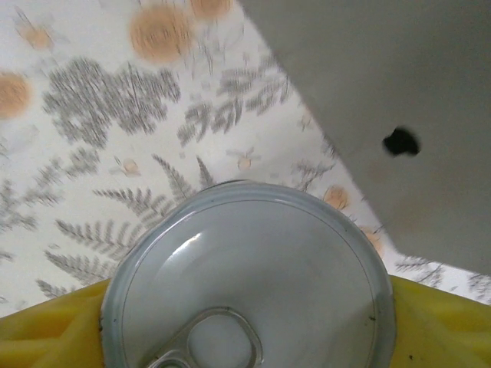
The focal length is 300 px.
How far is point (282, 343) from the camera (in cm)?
7.7
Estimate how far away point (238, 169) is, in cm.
19.7
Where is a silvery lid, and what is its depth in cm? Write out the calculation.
Location: (265, 252)
Edges: (116, 274), (387, 274)
Size in pixels = 387 - 116 = 271 px
Real size ≈ 7.0 cm
Depth = focal length · real size / size in pixels = 300 · 7.0 / 271 = 7.7 cm
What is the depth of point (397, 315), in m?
0.081
